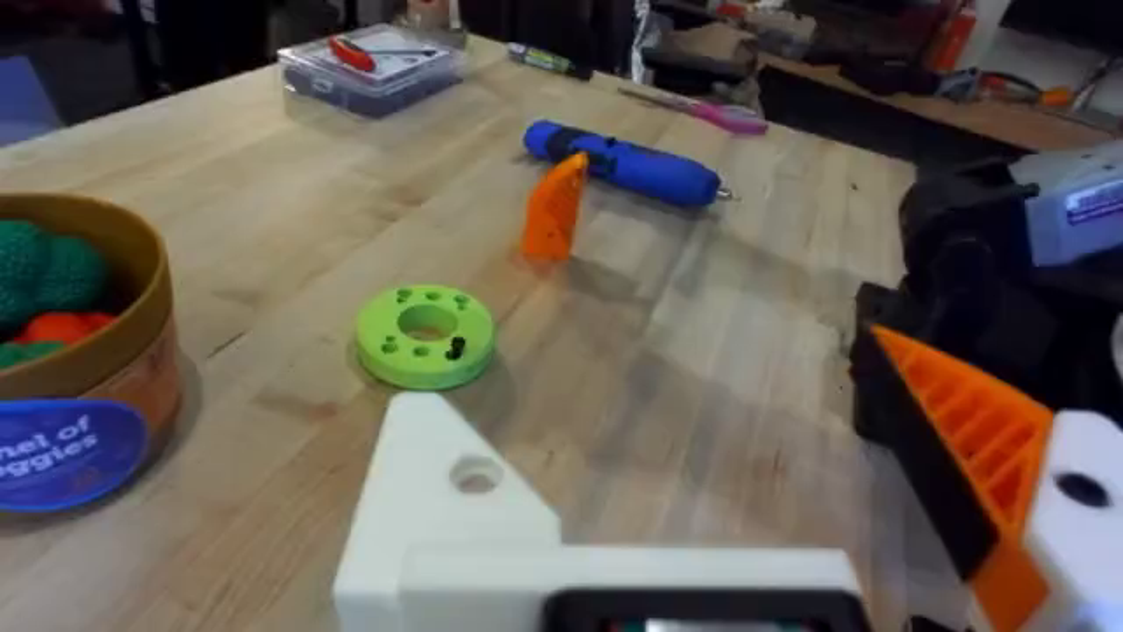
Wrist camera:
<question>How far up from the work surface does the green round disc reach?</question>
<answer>Its top is 22 mm up.</answer>
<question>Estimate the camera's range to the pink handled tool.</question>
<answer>Somewhere near 859 mm.</answer>
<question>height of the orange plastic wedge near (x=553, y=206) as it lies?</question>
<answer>It stands 83 mm high.</answer>
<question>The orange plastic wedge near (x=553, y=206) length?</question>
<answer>It measures roughly 80 mm.</answer>
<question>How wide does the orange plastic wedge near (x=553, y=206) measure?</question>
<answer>About 39 mm.</answer>
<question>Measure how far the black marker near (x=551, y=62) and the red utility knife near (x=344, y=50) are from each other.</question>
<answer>About 327 mm apart.</answer>
